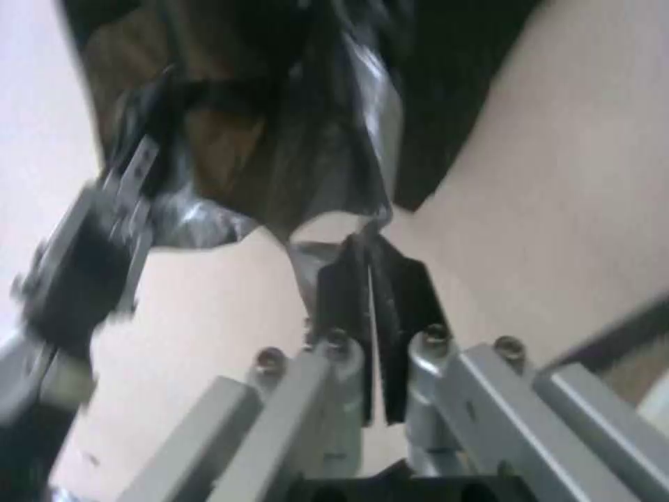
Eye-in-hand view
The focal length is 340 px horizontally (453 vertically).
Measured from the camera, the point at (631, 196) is 15.4 in away.
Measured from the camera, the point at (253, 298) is 21.6 in away.
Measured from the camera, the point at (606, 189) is 15.3 in away.
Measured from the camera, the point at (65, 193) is 18.0 in away.
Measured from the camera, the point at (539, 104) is 13.7 in away.
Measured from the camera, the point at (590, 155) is 14.6 in away.
